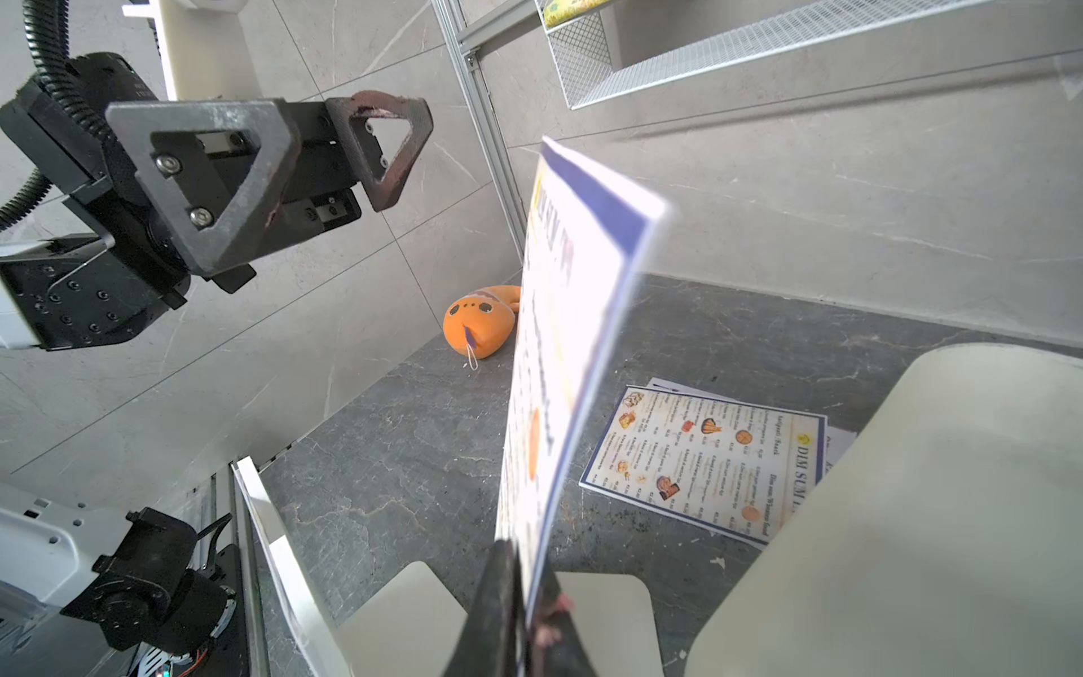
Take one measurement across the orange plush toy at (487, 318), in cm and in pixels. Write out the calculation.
Real size ≈ 9.6 cm
Opposite edges: (465, 295), (507, 339)
Size in pixels = √((507 - 465)² + (339 - 295)²) = 61 px
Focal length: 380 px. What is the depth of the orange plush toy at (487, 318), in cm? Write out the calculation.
Depth = focal length · real size / size in pixels = 380 · 9.6 / 61 = 59.8 cm
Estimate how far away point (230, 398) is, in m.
0.67
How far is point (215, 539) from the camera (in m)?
0.53
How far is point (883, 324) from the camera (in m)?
0.42
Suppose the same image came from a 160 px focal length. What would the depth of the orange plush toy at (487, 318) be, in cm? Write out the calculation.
Depth = focal length · real size / size in pixels = 160 · 9.6 / 61 = 25.2 cm
